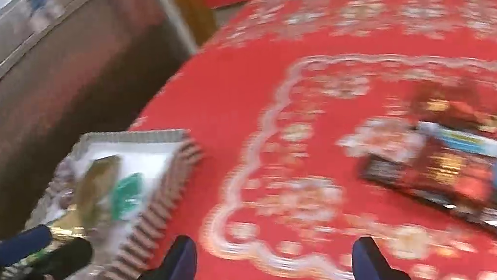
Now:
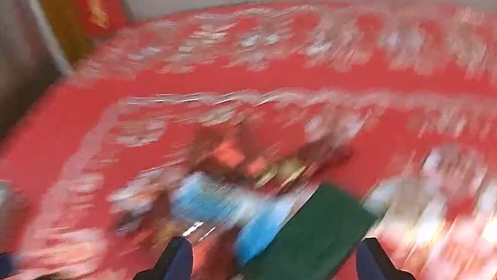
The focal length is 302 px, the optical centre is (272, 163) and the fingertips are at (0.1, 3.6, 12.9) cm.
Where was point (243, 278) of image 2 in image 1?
[494, 208]
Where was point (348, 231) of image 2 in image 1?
out of view
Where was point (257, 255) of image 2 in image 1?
out of view
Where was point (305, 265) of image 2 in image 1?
out of view
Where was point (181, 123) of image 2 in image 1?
[385, 80]
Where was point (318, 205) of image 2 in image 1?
out of view
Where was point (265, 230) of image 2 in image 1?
out of view
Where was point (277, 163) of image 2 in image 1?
[495, 116]
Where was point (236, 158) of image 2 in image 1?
[469, 110]
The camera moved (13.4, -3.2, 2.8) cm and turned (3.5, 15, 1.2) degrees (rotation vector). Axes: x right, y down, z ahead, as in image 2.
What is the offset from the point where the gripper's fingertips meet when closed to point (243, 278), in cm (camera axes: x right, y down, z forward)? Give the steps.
Match in image 1: (494, 208)
Lens distortion: too large to triangulate
Estimated depth ≈ 18.2 cm
Right of the camera ≈ -1.9 cm
Down from the camera ≈ 7.3 cm
Offset = (right, down, depth) - fingertips = (-1.9, 7.3, 18.2) - (0.1, 3.6, 12.9) = (-2.0, 3.7, 5.3) cm
Would closing now pinch that exact spot? no
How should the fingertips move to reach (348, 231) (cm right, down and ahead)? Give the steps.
Match in image 1: out of view, so can't triangulate
Estimated depth ≈ 19.1 cm
Right of the camera ≈ 5.0 cm
Down from the camera ≈ 4.5 cm
Offset = (right, down, depth) - fingertips = (5.0, 4.5, 19.1) - (0.1, 3.6, 12.9) = (4.9, 0.9, 6.2) cm
Would closing now pinch that exact spot? no
